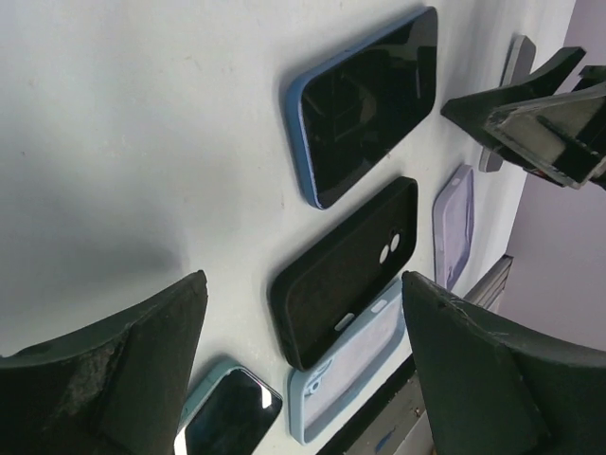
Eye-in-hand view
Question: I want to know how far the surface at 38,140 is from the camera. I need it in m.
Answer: 0.103 m

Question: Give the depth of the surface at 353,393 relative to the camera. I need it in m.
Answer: 0.311 m

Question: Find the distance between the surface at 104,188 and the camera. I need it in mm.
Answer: 120 mm

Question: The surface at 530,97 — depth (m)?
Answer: 0.305 m

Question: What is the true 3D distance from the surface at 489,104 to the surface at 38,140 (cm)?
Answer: 31.3 cm

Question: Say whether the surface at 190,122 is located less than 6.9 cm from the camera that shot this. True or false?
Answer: false

